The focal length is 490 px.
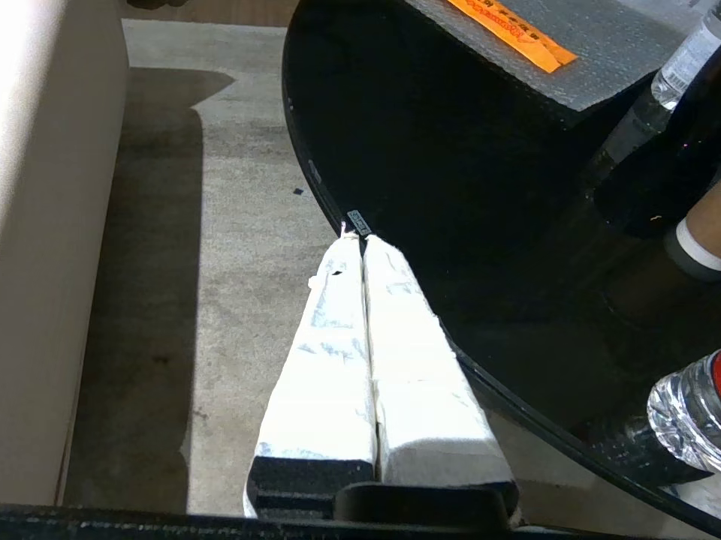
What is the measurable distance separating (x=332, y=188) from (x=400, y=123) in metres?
0.116

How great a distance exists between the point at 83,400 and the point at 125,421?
2.81 inches

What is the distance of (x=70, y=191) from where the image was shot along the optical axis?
1.624 feet

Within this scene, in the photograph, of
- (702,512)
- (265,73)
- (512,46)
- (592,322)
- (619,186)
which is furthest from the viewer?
(265,73)

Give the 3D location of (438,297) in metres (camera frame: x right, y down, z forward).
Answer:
(0.056, 0.020, 0.363)

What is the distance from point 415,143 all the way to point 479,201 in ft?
0.266

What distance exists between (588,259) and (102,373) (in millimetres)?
656

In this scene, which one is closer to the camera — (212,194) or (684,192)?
(684,192)

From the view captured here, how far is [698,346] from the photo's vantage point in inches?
15.23

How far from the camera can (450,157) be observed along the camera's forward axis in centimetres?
45.5

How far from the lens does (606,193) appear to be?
0.467 metres

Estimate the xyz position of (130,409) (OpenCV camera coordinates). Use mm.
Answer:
(-334, 203, 672)

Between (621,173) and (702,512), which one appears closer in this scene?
(702,512)

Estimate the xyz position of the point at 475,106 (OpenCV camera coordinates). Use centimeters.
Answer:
(11.5, -16.5, 50.4)

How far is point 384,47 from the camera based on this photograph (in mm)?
534

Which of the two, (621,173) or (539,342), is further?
(621,173)

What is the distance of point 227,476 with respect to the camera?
25.73 inches

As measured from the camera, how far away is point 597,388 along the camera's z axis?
0.348m

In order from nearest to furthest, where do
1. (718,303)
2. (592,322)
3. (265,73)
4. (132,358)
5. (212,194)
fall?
(592,322) → (718,303) → (132,358) → (212,194) → (265,73)

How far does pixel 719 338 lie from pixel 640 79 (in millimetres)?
330

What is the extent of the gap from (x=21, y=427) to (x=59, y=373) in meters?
0.096

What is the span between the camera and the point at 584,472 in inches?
29.82

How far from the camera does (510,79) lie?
21.34 inches
